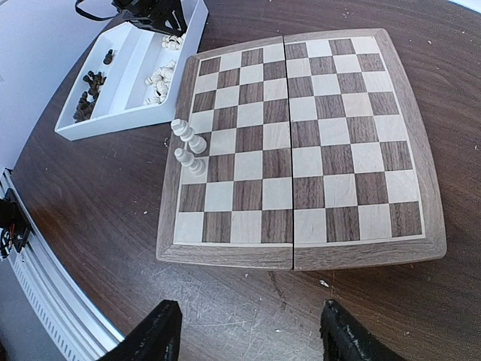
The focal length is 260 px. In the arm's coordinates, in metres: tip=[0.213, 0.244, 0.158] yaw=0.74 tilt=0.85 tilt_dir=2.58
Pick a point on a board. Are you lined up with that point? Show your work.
Board: at (308, 119)
Where the gripper would land if it went straight down: (293, 292)
Gap right in the image ≈ 0.032 m
Gap up in the image ≈ 0.167 m
Image right, in the arm's axes = (cos(yaw), sin(yaw)) = (cos(0.74), sin(0.74)) = (0.738, 0.674)
Image up, in the arm's axes = (-sin(yaw), cos(yaw)) = (-0.674, 0.738)
Move = gap right × image right + gap up × image up = 0.032 × (0.738, 0.674) + 0.167 × (-0.674, 0.738) = (-0.089, 0.145) m
New position = tip + move = (0.213, 0.244) + (-0.089, 0.145) = (0.124, 0.389) m
Length of the move = √((-0.089)² + 0.145²) = 0.170 m
Lined up (within 0.02 m)? 0.170 ≥ 0.02, so no
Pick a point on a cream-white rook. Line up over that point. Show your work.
Cream-white rook: at (181, 128)
Where the gripper would land if it went straight down: (293, 292)
Gap right in the image ≈ -0.085 m
Gap up in the image ≈ 0.152 m
Image right, in the arm's axes = (cos(yaw), sin(yaw)) = (cos(0.74), sin(0.74)) = (0.738, 0.674)
Image up, in the arm's axes = (-sin(yaw), cos(yaw)) = (-0.674, 0.738)
Move = gap right × image right + gap up × image up = -0.085 × (0.738, 0.674) + 0.152 × (-0.674, 0.738) = (-0.165, 0.055) m
New position = tip + move = (0.213, 0.244) + (-0.165, 0.055) = (0.048, 0.299) m
Length of the move = √((-0.165)² + 0.055²) = 0.174 m
Already lined up (within 0.02 m)? 0.174 ≥ 0.02, so no
